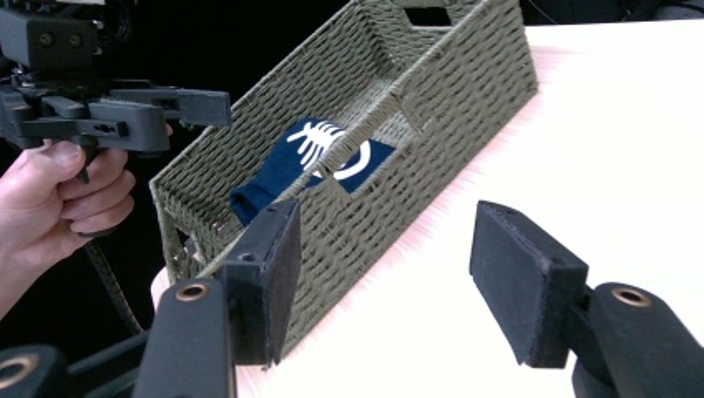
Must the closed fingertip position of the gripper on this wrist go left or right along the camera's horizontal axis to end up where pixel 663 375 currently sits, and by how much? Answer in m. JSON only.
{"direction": "right", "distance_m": 0.034}

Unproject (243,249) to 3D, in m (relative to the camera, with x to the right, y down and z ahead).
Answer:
(-0.022, 0.011, 0.074)

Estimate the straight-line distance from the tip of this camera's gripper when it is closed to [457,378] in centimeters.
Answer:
18.4

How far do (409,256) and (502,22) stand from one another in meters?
0.227

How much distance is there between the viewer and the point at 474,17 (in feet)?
1.006

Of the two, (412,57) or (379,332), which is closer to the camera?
(379,332)

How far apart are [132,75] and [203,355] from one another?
0.998m

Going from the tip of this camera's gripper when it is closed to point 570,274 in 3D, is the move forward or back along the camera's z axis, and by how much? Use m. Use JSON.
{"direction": "back", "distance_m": 0.044}

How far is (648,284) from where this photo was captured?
0.221 metres

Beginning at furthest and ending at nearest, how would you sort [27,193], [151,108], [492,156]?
[492,156]
[27,193]
[151,108]

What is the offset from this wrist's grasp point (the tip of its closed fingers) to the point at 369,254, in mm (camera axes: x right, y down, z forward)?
(8, 45, 220)

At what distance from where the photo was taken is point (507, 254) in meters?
0.084

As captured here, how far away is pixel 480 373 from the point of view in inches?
9.32

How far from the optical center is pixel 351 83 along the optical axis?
0.551 meters

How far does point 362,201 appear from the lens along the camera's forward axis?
0.310 meters

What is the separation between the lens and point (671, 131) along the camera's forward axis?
276 millimetres

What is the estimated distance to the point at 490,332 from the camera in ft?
0.820

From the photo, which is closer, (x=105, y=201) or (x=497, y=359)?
(x=497, y=359)

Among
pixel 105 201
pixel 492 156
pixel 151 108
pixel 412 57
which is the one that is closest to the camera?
pixel 151 108

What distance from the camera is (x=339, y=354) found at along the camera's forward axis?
11.79 inches

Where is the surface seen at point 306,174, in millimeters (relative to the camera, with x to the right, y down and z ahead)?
(-34, -18, 276)

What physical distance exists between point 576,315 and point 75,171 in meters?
0.299

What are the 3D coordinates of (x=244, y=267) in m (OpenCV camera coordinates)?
(-0.020, 0.013, 0.069)

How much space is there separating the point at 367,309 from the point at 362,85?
369mm

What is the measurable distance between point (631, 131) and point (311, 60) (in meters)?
0.385

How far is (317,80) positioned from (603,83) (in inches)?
13.65

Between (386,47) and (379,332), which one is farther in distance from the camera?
(386,47)
